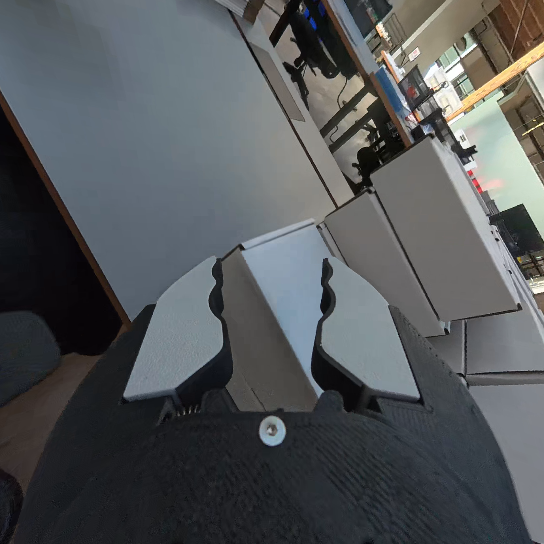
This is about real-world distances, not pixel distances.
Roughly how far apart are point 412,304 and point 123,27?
59.8cm

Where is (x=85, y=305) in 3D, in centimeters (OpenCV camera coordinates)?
(-24.0, 4.3, 29.4)

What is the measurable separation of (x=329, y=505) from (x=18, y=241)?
35.5 centimetres

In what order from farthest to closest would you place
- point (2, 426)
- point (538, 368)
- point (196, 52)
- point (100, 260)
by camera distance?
point (2, 426) → point (196, 52) → point (100, 260) → point (538, 368)

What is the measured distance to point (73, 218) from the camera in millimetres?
243

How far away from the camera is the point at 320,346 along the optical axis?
0.241ft

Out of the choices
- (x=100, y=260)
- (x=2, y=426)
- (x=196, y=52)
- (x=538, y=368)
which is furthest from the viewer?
(x=2, y=426)

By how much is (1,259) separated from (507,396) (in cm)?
46.2

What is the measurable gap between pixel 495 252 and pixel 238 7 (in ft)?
3.073

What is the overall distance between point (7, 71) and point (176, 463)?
16.80 inches

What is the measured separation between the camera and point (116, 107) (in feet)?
1.048

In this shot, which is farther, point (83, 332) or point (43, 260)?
point (83, 332)

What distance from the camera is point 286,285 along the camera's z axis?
0.175m

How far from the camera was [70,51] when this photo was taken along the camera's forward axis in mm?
304

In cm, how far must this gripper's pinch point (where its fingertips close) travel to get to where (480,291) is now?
17.8

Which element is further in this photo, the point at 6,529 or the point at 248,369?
the point at 6,529

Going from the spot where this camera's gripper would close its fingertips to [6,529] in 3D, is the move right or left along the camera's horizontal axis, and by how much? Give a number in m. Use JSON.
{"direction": "left", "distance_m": 0.573}

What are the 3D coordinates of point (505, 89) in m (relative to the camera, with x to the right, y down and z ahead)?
(4.905, -3.850, 4.804)

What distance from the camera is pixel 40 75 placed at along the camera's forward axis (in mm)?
270

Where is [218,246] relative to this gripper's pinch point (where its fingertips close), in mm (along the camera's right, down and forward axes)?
(-82, -32, 205)

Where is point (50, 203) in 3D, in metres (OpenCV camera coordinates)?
(-0.265, -0.082, 0.273)

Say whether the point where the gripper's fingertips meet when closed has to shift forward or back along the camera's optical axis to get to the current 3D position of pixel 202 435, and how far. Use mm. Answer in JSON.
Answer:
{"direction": "back", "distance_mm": 96}

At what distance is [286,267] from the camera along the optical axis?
0.598ft

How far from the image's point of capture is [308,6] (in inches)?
65.84

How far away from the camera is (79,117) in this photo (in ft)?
0.927

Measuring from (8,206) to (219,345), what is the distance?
330 mm
